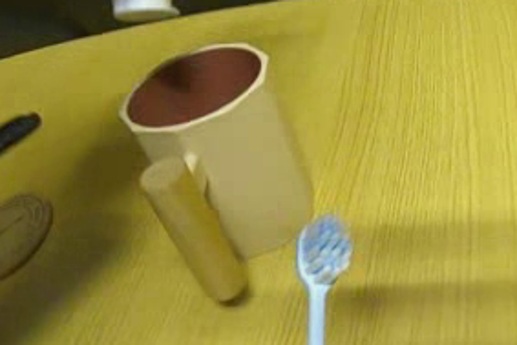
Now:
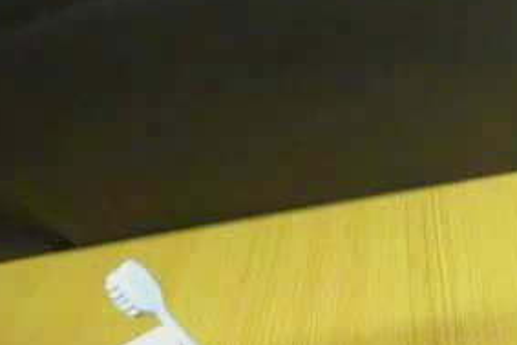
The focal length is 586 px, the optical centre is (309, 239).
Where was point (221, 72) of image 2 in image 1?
out of view
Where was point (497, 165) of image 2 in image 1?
out of view
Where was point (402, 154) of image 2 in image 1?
out of view
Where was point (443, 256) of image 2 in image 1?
[387, 33]
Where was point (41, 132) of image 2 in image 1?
out of view
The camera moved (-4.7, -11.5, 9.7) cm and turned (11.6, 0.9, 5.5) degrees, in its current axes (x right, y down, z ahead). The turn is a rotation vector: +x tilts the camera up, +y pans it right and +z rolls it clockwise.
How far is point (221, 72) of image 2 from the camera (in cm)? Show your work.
Match in image 1: out of view, so can't triangulate
Estimated depth ≈ 34.6 cm
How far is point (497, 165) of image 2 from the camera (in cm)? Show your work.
Match in image 1: out of view, so can't triangulate
Estimated depth ≈ 40.8 cm
